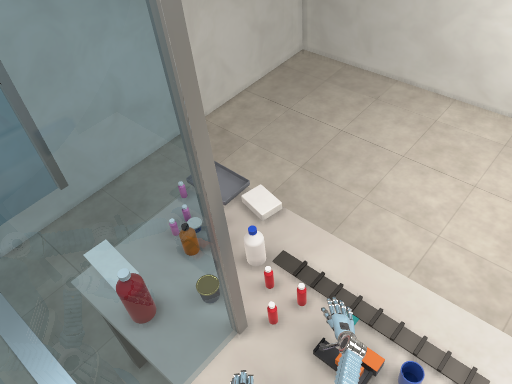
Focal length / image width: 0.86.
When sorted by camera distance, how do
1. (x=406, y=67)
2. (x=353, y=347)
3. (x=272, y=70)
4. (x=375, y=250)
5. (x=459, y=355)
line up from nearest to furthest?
1. (x=353, y=347)
2. (x=459, y=355)
3. (x=375, y=250)
4. (x=406, y=67)
5. (x=272, y=70)

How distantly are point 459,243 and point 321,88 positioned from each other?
2.155 m

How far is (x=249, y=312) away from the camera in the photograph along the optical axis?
186.5 cm

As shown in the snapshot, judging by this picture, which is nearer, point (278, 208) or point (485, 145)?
point (278, 208)

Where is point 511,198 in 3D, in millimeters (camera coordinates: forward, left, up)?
(3277, -1890, -48)

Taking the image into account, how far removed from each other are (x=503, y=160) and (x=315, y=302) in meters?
2.528

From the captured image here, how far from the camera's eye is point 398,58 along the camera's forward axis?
4332mm

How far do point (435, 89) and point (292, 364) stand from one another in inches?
135.26

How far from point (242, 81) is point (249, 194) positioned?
2.530 metres

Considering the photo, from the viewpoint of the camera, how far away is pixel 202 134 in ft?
3.581

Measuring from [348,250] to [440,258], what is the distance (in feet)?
4.072

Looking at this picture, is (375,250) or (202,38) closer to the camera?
(375,250)

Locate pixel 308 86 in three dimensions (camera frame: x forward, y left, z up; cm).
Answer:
(454.6, -53.9, 108.2)

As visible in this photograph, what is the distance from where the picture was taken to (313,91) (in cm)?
447.5

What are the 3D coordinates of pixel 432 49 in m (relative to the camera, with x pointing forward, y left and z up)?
(4.043, -1.610, 1.300)

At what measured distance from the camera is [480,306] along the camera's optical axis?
8.869 ft

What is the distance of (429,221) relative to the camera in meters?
3.193

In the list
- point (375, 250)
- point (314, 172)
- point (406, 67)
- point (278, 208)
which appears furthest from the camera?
point (406, 67)

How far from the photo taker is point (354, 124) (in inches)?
159.33

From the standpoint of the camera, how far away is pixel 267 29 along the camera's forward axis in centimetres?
447.7

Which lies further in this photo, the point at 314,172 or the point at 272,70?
the point at 272,70

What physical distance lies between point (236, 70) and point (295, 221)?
8.560 ft

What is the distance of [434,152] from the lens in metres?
3.695
